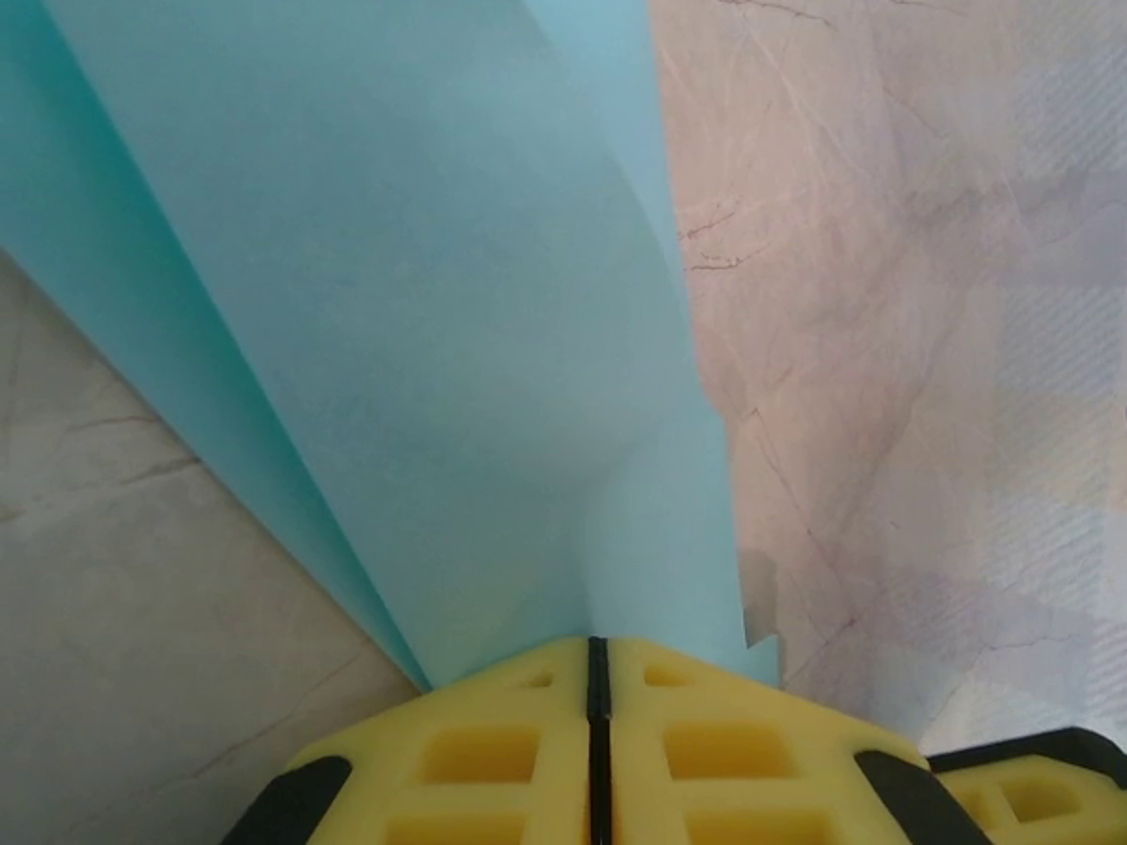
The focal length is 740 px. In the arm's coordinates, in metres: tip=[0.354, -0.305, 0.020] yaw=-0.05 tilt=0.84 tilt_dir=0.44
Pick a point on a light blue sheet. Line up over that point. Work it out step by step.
Light blue sheet: at (407, 185)
Spot straight below the gripper: (577, 665)
Error right in the image ≈ -0.025 m
Error up in the image ≈ 0.058 m
Image right, in the arm's axes = (cos(yaw), sin(yaw)) = (cos(-0.05), sin(-0.05)) = (0.999, -0.050)
Image up, in the arm's axes = (-sin(yaw), cos(yaw)) = (0.050, 0.999)
Move = error right × image right + error up × image up = -0.025 × (0.999, -0.050) + 0.058 × (0.050, 0.999) = (-0.022, 0.059) m
Target = tip + move = (0.354, -0.305) + (-0.022, 0.059) = (0.332, -0.246) m
Length of the move = √((-0.022)² + 0.059²) = 0.063 m
Lined up before the move (within 0.02 m)? 0.063 ≥ 0.02, so no
